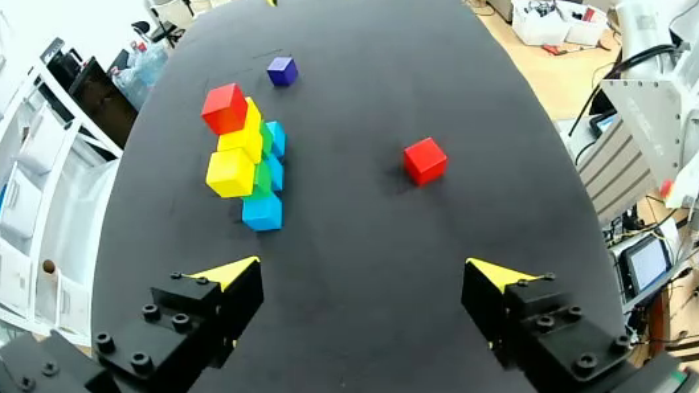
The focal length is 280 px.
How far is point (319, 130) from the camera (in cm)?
33.6
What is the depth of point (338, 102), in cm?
35.7
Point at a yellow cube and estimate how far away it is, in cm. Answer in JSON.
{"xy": [232, 167], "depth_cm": 21.1}
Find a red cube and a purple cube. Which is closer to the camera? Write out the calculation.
Red cube: pixel (425, 160), depth: about 26.2 cm
Purple cube: pixel (282, 69), depth: about 36.5 cm
Depths: 26.2 < 36.5
Answer: red cube
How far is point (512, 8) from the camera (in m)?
1.558
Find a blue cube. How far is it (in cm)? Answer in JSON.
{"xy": [261, 211], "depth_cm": 25.0}
